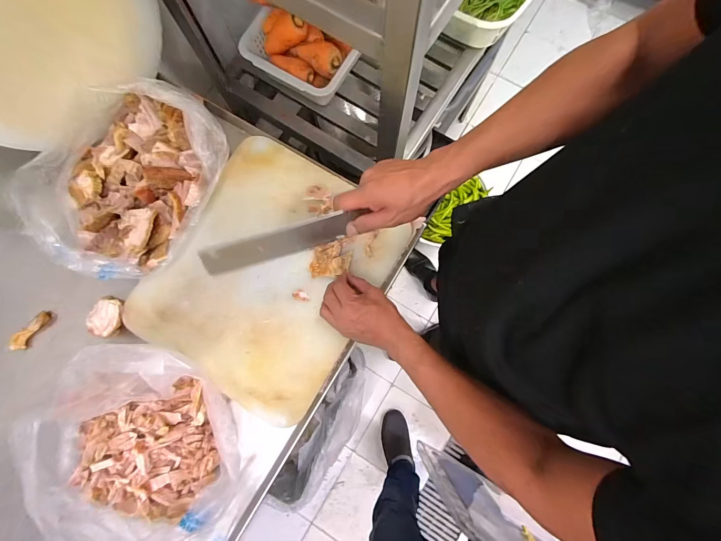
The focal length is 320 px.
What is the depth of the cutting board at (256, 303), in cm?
52.6
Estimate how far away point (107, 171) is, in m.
0.47
